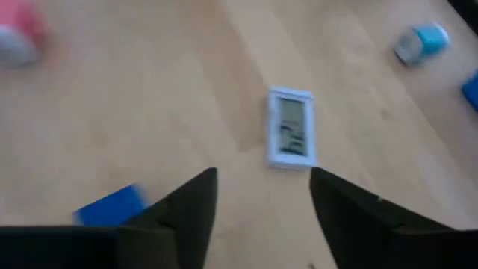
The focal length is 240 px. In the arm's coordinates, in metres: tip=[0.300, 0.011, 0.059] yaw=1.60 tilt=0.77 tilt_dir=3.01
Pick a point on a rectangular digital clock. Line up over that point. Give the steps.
Rectangular digital clock: pixel (291, 134)
Where the gripper would land: (240, 198)
Gap right in the image ≈ 0.036 m
Gap up in the image ≈ 0.046 m
Image right, in the arm's axes = (cos(yaw), sin(yaw)) = (cos(1.60), sin(1.60)) = (-0.029, 1.000)
Image up, in the arm's axes = (-sin(yaw), cos(yaw)) = (-1.000, -0.029)
Move = gap right × image right + gap up × image up = 0.036 × (-0.029, 1.000) + 0.046 × (-1.000, -0.029) = (-0.047, 0.035) m
New position = tip + move = (0.300, 0.011) + (-0.047, 0.035) = (0.253, 0.046) m
Distance to move = √((-0.047)² + 0.035²) = 0.059 m
Already lined up (within 0.02 m)? 0.059 ≥ 0.02, so no
